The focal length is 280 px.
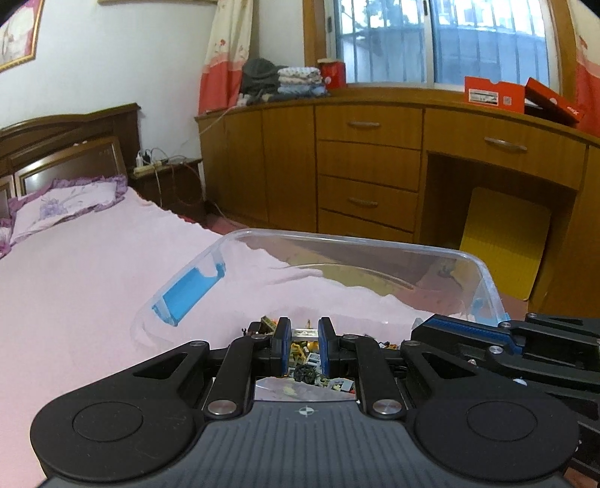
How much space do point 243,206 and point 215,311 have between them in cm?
157.3

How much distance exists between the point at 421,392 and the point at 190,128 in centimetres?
217.7

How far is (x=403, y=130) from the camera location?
912mm

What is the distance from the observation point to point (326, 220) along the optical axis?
1353 mm

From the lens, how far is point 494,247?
1.105m

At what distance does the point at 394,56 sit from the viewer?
49.90 inches

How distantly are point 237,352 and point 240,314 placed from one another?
0.851ft

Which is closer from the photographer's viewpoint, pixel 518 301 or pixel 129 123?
pixel 518 301

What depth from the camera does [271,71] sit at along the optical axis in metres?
1.483

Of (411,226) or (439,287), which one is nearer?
(439,287)

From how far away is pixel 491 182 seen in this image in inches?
41.39

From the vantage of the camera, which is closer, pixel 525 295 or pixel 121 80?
pixel 525 295

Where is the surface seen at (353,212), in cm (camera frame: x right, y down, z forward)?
(20.6, -19.7, 122.6)

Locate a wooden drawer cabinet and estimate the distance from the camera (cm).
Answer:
(368, 169), 108.6 cm

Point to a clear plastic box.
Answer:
(375,244)

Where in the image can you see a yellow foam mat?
[503, 240]

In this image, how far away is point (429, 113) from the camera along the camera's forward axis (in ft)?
2.683

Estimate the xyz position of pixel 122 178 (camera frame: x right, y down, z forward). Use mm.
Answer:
(-1101, -465, 1358)

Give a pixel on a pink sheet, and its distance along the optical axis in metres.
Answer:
(93, 282), 0.464 metres

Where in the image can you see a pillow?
(63, 204)

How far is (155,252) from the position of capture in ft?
1.914

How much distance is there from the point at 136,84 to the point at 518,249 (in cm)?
242.8
